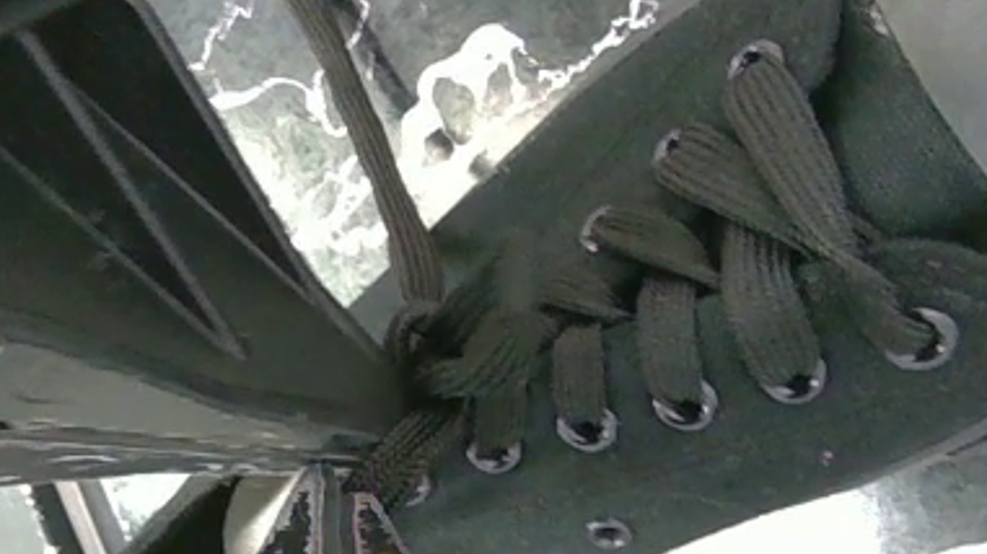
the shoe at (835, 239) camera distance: 13.4 centimeters
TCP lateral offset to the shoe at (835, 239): 6.6 centimeters to the right
